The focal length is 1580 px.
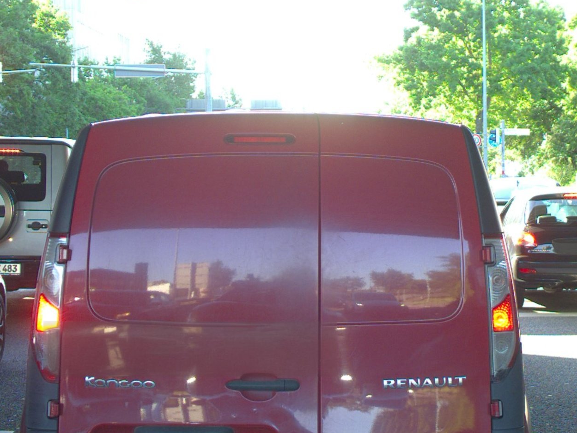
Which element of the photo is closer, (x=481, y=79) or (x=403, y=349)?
(x=403, y=349)

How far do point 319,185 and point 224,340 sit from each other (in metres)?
0.58

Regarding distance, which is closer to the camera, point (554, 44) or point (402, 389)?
point (402, 389)

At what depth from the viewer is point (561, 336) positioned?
609 inches

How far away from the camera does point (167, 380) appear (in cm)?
508

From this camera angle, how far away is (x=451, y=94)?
244 ft

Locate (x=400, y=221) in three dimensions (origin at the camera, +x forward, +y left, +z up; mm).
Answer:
(5137, -364, -17)

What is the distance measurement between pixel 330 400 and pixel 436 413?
354 mm

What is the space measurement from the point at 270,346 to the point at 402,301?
1.46 ft

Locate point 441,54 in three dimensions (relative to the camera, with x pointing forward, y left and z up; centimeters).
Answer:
(7182, -696, 730)

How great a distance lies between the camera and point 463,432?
5.10 meters

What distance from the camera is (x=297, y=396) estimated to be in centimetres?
504

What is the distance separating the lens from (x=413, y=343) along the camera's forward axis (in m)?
5.10

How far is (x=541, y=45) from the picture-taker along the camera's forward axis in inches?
2788

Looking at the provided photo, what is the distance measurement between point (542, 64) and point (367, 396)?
217 ft

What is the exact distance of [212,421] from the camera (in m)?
5.08

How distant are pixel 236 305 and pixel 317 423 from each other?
455mm

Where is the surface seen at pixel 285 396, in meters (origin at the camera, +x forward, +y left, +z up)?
(5.06, 0.01, -0.57)

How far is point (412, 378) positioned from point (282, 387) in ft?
1.39

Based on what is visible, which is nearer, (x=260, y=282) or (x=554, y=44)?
(x=260, y=282)

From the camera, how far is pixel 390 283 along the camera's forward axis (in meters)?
5.07
